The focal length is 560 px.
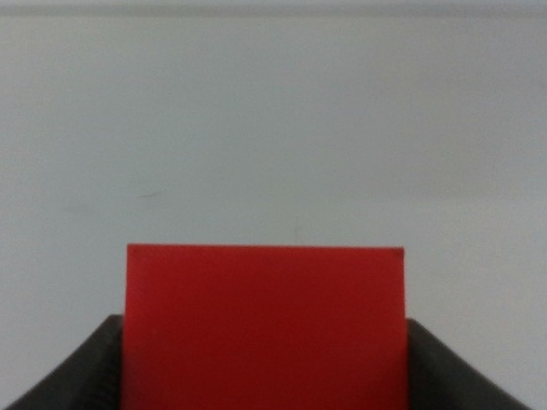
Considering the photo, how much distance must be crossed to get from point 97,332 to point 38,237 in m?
0.148

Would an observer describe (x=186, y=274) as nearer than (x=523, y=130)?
Yes

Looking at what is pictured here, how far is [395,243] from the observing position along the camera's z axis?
0.247 metres

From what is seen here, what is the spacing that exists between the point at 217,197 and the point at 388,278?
0.149 metres

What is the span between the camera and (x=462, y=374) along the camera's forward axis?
9.5 centimetres

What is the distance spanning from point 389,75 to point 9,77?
0.173m

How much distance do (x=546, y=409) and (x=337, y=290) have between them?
17.9 cm

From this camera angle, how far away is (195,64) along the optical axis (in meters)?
0.257

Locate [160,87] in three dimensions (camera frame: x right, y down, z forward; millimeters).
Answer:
(-52, -53, 253)

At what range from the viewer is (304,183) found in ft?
0.819

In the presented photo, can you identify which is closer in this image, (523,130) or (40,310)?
(40,310)

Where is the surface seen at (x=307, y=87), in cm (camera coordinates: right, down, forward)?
(1.5, -5.3, 25.9)

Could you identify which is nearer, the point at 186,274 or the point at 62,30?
the point at 186,274

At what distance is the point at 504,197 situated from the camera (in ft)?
0.837

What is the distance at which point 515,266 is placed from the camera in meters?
0.249

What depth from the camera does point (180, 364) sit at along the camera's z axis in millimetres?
97

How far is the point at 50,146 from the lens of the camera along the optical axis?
24.3 cm

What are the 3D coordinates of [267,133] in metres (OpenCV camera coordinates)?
(-0.003, -0.032, 0.253)

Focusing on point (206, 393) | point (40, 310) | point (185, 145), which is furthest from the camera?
point (185, 145)

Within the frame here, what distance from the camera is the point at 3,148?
0.241 meters

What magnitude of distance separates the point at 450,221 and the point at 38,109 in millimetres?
188

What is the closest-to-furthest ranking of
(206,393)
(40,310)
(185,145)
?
(206,393) → (40,310) → (185,145)

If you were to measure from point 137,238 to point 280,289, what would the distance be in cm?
15.0
